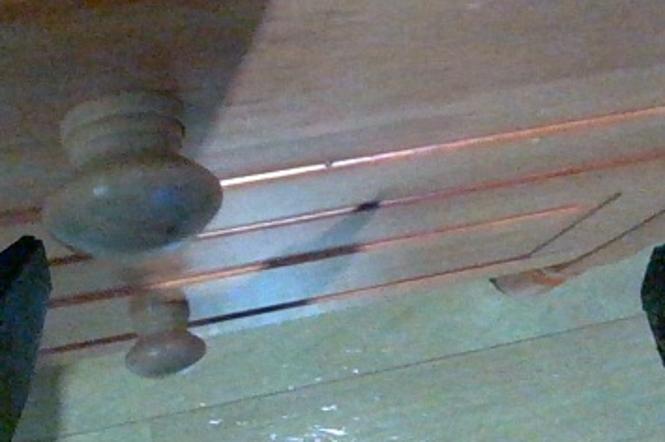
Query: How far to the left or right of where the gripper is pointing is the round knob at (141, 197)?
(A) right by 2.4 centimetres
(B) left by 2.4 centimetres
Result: B
